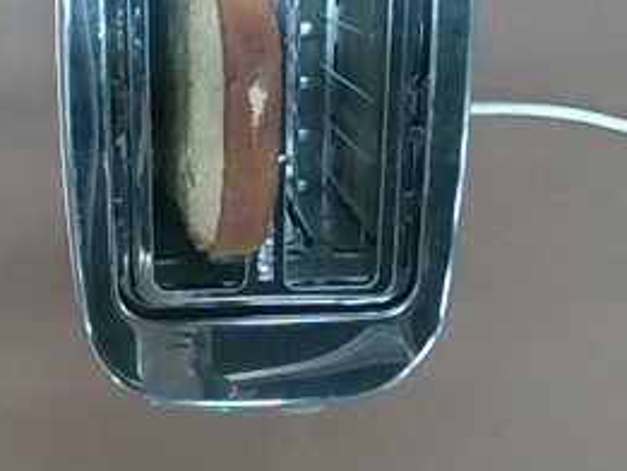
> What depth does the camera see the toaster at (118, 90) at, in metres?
The depth of the toaster at (118, 90) is 0.337 meters.
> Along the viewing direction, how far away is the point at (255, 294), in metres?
The point at (255, 294) appears at a camera distance of 0.375 meters.
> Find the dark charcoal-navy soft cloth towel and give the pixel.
This photo doesn't show any dark charcoal-navy soft cloth towel.
